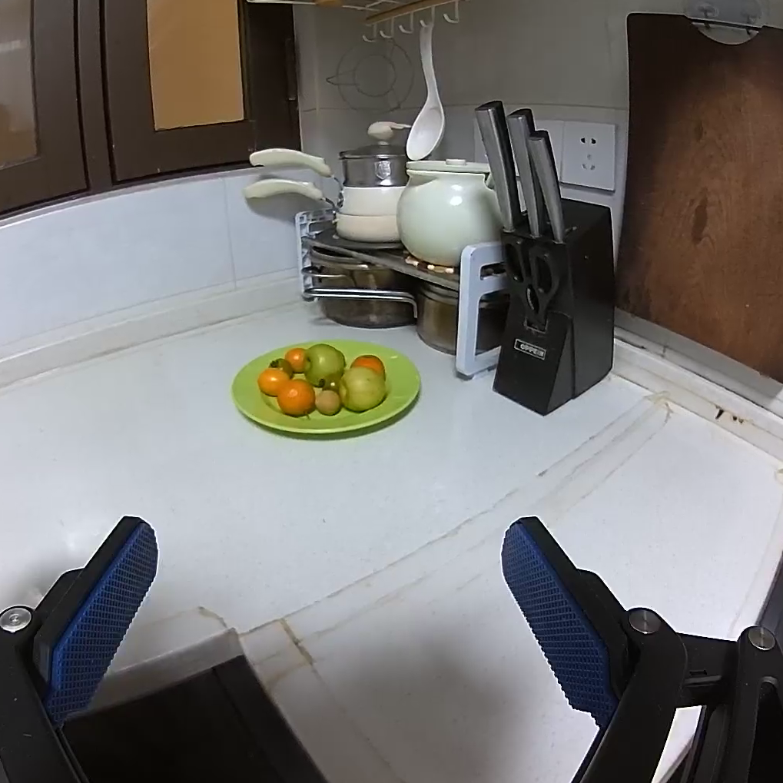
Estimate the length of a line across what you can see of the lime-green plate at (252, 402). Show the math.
True size: about 22.1 cm
Edge pixels: (231, 391), (419, 384)
Size in pixels = sqrt((419 - 231)^2 + (391 - 384)^2) = 188 px
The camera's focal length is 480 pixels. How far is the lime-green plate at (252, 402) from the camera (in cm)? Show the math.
Distance = focal length * true size / size in pixels = 480 * 22.1 / 188 = 56.4 cm
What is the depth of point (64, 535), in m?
0.369
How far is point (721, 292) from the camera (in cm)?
39.2
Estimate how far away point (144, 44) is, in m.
0.606
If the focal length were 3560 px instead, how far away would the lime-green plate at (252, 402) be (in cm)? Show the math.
Distance = focal length * true size / size in pixels = 3560 * 22.1 / 188 = 418.5 cm
